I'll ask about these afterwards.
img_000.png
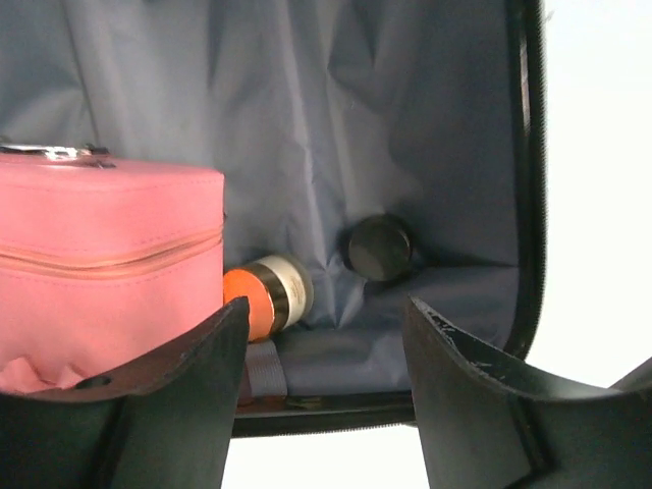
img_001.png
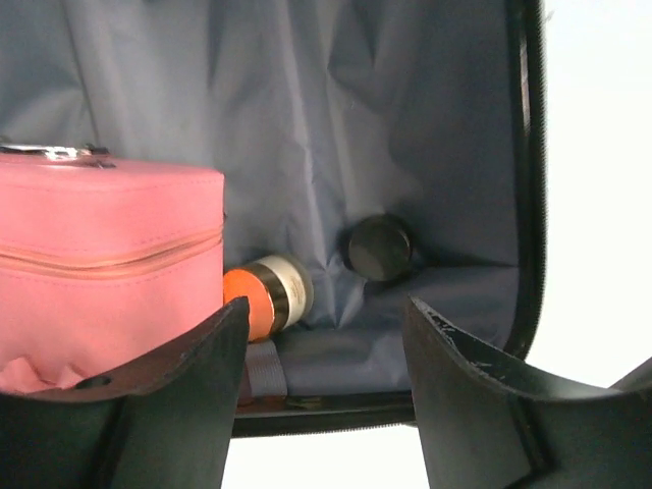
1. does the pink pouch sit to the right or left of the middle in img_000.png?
left
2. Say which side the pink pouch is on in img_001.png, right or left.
left
